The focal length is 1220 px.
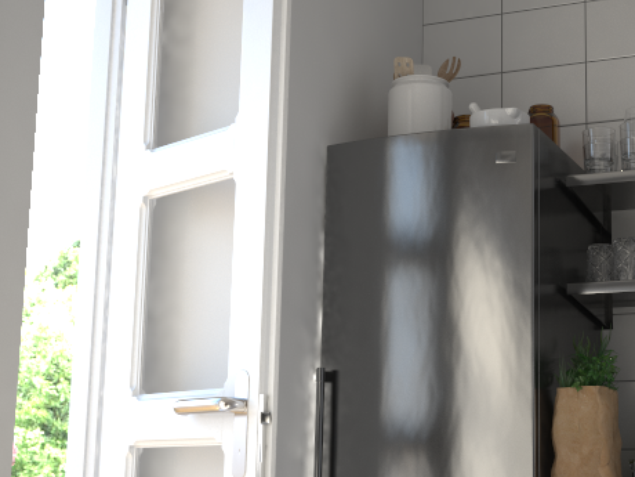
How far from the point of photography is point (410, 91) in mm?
3279

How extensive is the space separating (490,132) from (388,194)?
0.30m

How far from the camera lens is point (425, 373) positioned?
2960 millimetres

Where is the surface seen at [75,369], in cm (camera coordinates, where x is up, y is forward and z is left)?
(-31, 291, 56)

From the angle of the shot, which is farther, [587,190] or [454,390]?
[587,190]

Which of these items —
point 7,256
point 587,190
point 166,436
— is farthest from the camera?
point 587,190

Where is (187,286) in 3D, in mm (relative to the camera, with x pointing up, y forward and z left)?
(-114, 2898, 303)

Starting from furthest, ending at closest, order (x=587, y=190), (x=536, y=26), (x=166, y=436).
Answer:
(x=536, y=26)
(x=587, y=190)
(x=166, y=436)

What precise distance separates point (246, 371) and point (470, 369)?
2.19ft

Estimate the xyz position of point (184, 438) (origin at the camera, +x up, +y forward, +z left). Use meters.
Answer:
(-0.42, 2.60, 0.28)

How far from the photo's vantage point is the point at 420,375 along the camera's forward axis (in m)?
2.96

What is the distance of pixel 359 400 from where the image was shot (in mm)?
3038

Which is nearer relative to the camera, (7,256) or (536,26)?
(7,256)

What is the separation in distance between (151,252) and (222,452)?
52 centimetres

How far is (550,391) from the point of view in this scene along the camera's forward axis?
2.96 m

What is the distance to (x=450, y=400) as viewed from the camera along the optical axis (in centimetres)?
292

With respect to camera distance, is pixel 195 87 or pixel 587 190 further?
pixel 587 190

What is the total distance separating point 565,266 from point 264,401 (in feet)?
3.48

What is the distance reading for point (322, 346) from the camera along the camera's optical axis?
3.13 m

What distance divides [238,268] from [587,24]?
1646mm

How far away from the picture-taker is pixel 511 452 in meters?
2.84

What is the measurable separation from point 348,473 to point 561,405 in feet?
1.81

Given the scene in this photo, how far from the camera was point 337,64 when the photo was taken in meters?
3.36
